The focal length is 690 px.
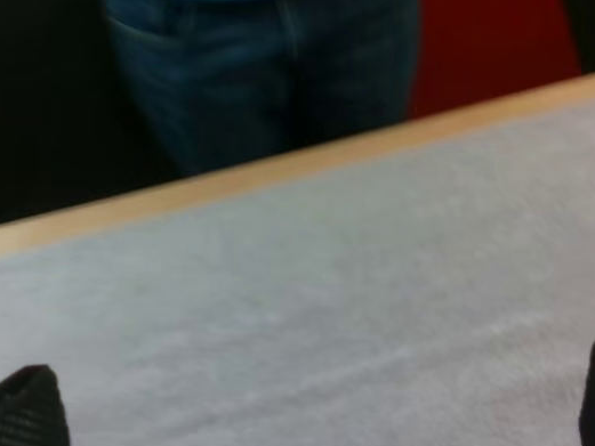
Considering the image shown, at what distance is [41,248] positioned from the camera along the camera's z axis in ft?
2.238

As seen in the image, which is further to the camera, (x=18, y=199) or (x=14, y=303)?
(x=18, y=199)

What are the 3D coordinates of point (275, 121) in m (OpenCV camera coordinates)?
(-0.025, -0.115, 0.790)

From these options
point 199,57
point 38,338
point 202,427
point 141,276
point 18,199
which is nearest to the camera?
point 202,427

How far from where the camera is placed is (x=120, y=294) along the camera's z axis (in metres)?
0.621

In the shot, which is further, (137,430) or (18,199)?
(18,199)

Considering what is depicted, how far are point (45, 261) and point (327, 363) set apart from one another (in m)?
0.304

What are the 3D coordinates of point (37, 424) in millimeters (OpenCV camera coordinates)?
(-33, 26, 88)

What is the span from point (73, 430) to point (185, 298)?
0.144 m

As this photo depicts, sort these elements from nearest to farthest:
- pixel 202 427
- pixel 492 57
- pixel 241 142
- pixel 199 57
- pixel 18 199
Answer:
pixel 202 427, pixel 199 57, pixel 241 142, pixel 18 199, pixel 492 57

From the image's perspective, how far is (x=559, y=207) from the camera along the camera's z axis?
641 millimetres

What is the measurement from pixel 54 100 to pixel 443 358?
64.7 centimetres

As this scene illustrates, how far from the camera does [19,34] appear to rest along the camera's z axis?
872 millimetres

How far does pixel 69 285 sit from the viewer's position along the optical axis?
63.8 cm

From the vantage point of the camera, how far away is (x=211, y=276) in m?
0.625

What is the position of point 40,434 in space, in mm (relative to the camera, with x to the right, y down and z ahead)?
(-33, 27, 89)

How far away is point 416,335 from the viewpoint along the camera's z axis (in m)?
0.549

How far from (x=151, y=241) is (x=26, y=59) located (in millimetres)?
377

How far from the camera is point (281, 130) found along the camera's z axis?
80.6 cm

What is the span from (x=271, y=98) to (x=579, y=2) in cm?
59.1

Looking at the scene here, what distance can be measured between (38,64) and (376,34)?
44.1 cm

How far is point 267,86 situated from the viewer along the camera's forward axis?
746 mm

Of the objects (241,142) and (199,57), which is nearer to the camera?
(199,57)
